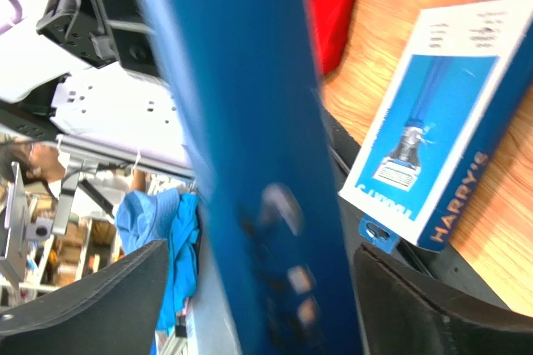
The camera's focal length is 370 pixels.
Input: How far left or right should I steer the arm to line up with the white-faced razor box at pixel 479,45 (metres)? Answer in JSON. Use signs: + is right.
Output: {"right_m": 0.165}
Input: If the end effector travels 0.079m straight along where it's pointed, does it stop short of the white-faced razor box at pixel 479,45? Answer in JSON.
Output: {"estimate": true}
